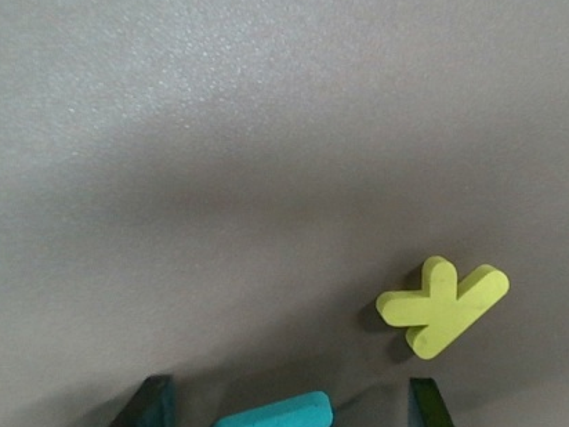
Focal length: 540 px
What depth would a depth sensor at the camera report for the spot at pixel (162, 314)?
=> Roughly 15.0 cm from the viewpoint.
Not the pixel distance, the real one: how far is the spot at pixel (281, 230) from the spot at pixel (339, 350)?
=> Roughly 3.9 cm in a straight line.
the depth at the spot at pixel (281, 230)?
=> Maybe 14.8 cm.
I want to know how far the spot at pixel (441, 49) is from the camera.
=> About 14.3 cm from the camera.
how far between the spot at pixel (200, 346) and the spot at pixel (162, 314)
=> Approximately 1.4 cm.
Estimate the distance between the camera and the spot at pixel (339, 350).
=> Looks like 15.5 cm.
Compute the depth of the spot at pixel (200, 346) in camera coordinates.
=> Roughly 15.2 cm from the viewpoint.
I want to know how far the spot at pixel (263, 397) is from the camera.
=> It's 15.6 cm away.
